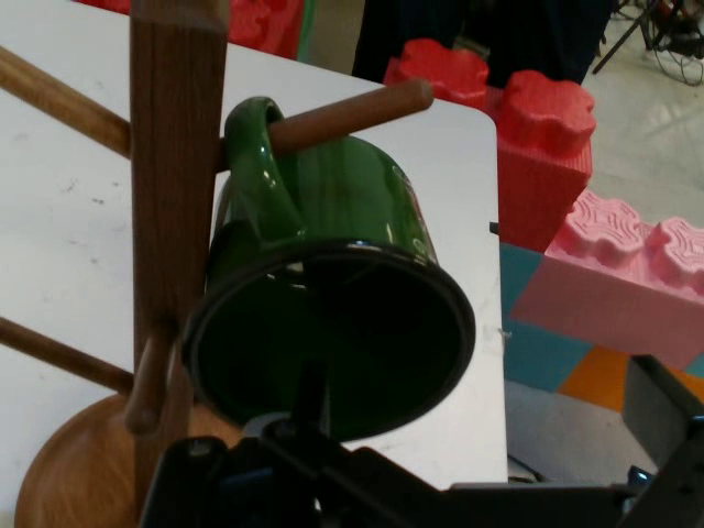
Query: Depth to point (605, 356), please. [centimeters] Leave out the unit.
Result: 113.5
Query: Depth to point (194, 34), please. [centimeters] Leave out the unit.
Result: 15.5
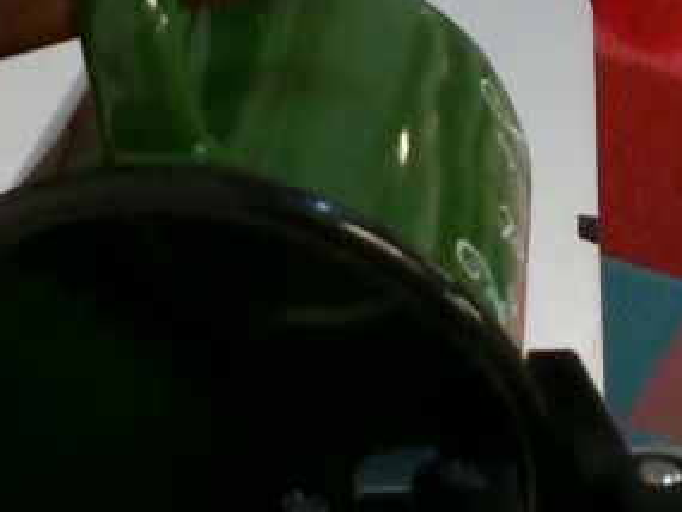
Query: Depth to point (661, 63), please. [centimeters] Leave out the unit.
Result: 83.1
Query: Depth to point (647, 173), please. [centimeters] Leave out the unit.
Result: 89.0
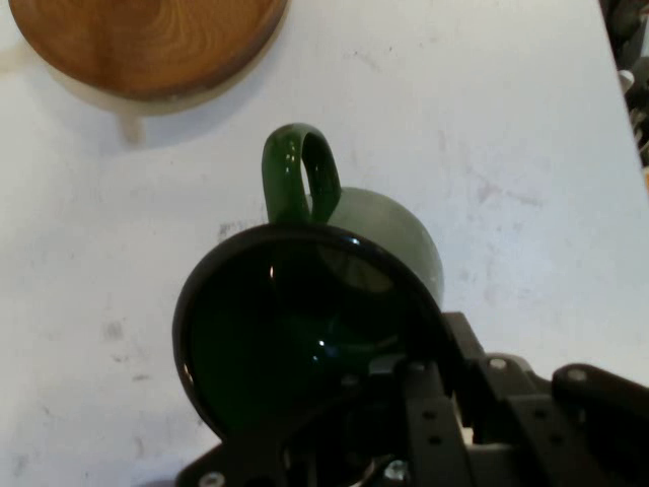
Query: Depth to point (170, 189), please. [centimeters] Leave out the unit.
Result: 30.4
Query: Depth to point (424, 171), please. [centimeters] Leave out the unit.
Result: 28.5
